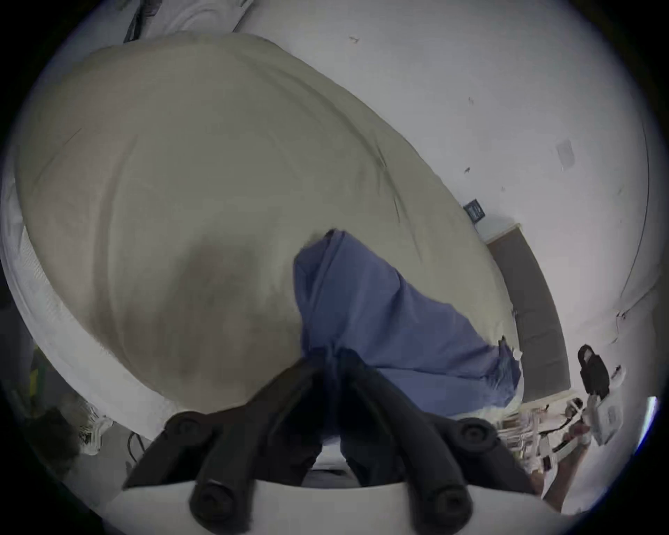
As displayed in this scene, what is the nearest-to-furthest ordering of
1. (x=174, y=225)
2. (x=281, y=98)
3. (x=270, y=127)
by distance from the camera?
(x=174, y=225)
(x=270, y=127)
(x=281, y=98)

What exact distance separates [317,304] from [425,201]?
43.6cm

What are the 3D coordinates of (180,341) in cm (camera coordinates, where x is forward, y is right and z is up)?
(8.1, -8.4, -4.0)

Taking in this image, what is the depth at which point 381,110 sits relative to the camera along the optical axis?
827 millimetres

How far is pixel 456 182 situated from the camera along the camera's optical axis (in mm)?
1030

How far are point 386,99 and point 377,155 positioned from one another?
0.795 m

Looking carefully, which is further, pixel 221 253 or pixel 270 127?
pixel 270 127

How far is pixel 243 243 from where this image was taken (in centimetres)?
12.8

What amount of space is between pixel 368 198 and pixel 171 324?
255 mm

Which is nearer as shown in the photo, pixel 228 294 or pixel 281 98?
pixel 228 294

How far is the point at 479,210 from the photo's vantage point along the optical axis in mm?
1122

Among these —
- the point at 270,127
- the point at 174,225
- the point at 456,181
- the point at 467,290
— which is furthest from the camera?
the point at 456,181

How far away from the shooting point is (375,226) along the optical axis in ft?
0.780

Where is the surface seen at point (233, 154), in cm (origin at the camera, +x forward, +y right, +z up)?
(15.0, -9.5, 10.7)

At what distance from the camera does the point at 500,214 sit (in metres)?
1.081

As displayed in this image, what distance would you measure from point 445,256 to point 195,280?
41.5 centimetres

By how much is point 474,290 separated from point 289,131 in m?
0.540

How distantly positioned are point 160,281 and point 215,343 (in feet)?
0.161

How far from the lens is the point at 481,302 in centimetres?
45.7

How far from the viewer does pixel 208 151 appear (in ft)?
0.439

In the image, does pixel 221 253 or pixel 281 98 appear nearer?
pixel 221 253

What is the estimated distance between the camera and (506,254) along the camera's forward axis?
3.360 feet

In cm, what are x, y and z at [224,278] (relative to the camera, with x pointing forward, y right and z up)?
(11.1, -6.9, -0.6)
